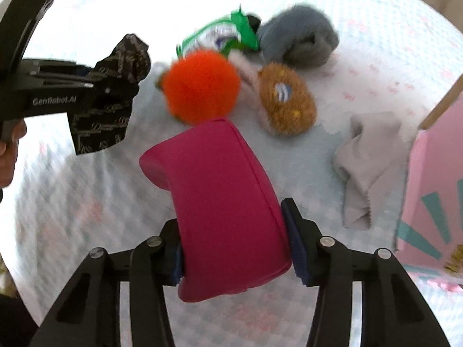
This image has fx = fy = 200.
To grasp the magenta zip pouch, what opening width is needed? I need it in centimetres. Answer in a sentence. My estimate is 5.1 cm.
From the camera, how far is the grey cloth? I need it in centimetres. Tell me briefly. 16.2 cm, roughly.
